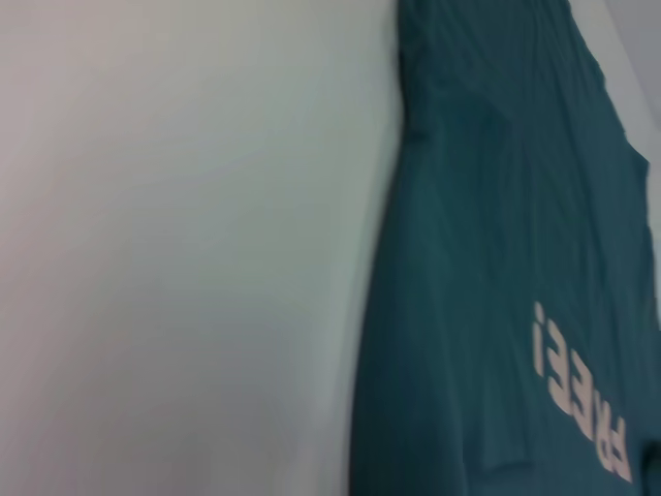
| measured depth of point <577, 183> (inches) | 20.8 |
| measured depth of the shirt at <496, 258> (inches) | 13.1 |
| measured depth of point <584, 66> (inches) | 26.1 |
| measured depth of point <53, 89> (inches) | 5.8 |
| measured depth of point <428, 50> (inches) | 12.7 |
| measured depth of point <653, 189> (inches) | 35.1 |
